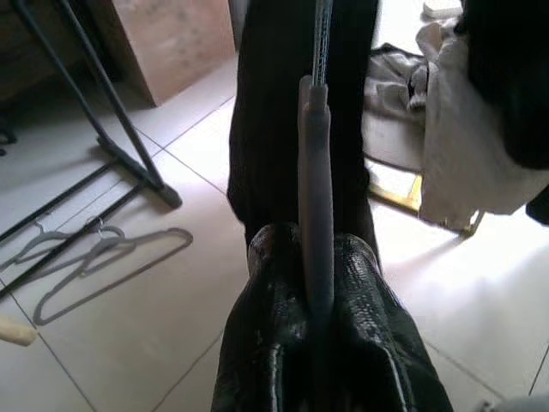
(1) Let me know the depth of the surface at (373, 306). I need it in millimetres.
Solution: 61 mm
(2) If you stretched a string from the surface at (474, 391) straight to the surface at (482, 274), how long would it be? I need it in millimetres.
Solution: 274 mm
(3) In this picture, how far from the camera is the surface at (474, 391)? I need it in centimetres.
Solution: 71.4 cm
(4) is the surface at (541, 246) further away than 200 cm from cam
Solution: No
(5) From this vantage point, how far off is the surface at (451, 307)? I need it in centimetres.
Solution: 80.8 cm
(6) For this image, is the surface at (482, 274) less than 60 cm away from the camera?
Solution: No
